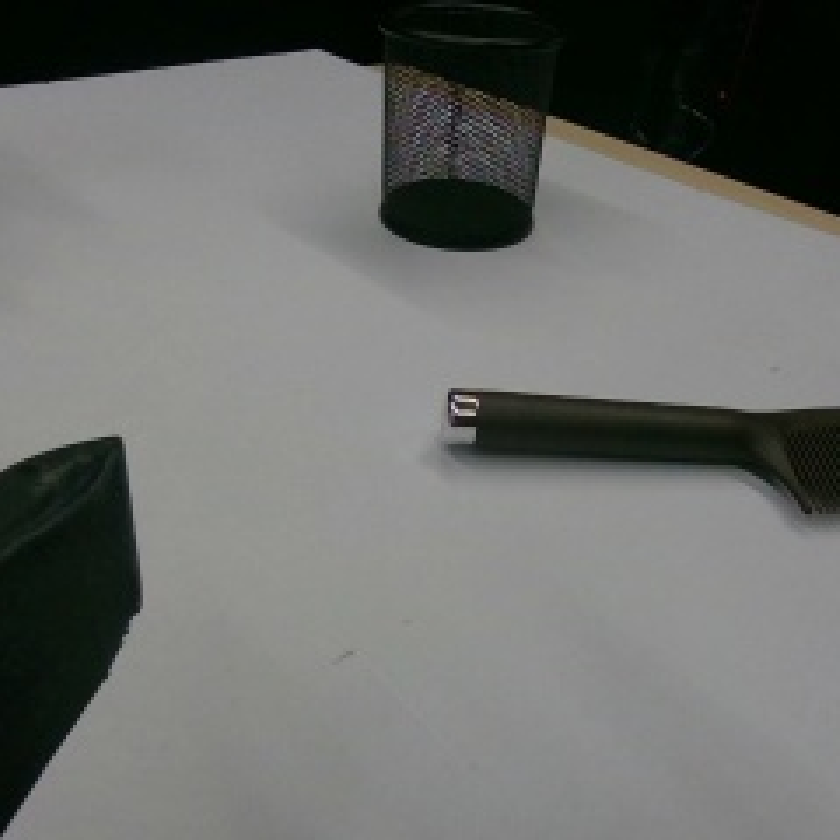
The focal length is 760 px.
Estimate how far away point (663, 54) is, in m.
1.82
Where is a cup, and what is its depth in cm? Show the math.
Location: (463, 120)
Edge pixels: (383, 125), (544, 125)
Apparent size = 544 - 383 = 161 px
Real size ≈ 7.7 cm
Distance = focal length * real size / apparent size = 760 * 7.7 / 161 = 36.3 cm
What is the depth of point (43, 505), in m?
0.07
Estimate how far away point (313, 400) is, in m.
0.28
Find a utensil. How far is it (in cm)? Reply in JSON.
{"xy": [680, 428], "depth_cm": 25.0}
